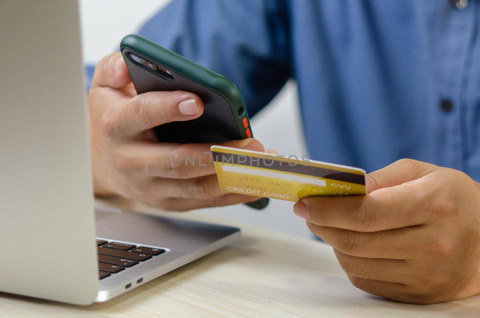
**Work out how far the smartphone at (192, 80) is from the camera's viewpoint. Use cm.**
38.8

**distance from camera to the gold credit card at (283, 175)? Use cm.**
35.0

**Less than 23 centimeters from the camera: is that where the laptop keyboard is?**
no

**the depth at the keyboard key at (123, 253)? Use cm.**
41.2

**Which is closer to the camera if you compare the point at (435, 18) and the point at (420, 258)?**
point at (420, 258)

**Give the depth of the point at (455, 157) relative to the camera. Use cm.**
61.6

